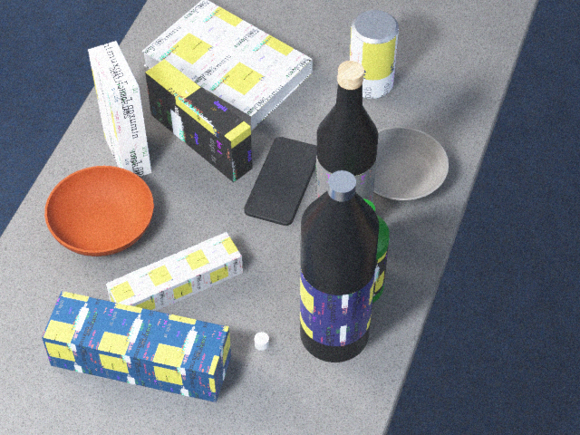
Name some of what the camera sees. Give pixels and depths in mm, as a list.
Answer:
- bottle (337, 271): 1377 mm
- box (178, 275): 1572 mm

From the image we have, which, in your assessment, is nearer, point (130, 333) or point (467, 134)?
point (130, 333)

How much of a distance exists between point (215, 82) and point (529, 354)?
92.4 cm

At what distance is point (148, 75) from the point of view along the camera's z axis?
1.710m

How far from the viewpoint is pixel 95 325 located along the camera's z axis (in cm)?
149.1

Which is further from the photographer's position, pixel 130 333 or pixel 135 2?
pixel 135 2

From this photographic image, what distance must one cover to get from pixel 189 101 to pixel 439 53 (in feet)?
1.354

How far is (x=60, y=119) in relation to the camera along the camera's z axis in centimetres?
270.6

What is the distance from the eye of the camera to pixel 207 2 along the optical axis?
6.162 ft

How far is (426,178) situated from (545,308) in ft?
2.639

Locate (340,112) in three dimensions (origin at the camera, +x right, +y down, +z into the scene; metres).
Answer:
(0.060, -0.125, 1.469)

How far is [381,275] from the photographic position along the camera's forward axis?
61.14 inches

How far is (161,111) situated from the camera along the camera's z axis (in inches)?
68.86

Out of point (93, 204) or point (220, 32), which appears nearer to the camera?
point (93, 204)

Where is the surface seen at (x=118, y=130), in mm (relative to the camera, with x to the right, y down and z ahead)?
(-226, -115, 1624)

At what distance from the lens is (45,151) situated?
2651 millimetres

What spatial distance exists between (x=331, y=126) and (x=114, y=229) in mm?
357

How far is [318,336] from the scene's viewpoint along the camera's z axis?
4.926 ft
